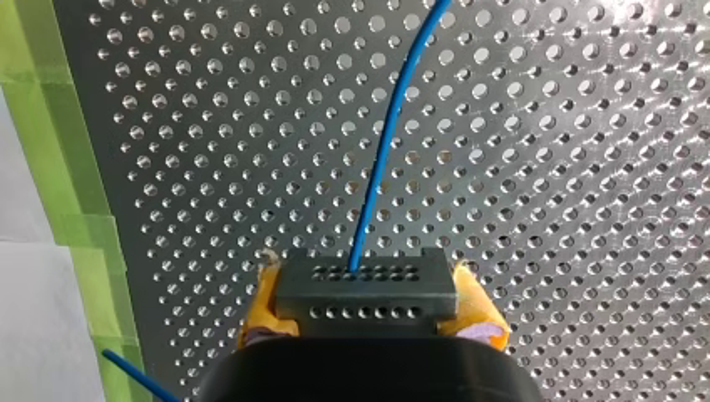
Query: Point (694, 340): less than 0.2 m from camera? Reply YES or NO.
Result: NO.
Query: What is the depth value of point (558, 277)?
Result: Close to 0.346 m.
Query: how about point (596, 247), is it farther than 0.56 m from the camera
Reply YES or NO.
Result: NO.
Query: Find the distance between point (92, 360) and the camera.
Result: 0.422 m.
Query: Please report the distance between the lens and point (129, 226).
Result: About 0.362 m.
